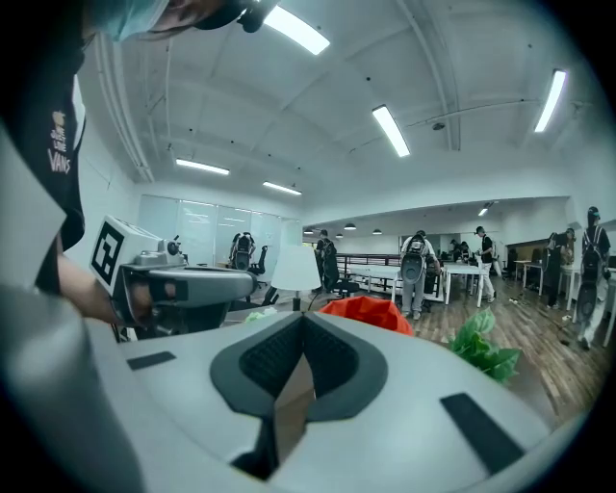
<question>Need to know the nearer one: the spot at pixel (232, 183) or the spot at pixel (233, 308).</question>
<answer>The spot at pixel (233, 308)</answer>
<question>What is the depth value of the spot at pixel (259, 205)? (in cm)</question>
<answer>473 centimeters</answer>
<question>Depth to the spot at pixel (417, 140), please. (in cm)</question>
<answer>228 centimeters</answer>
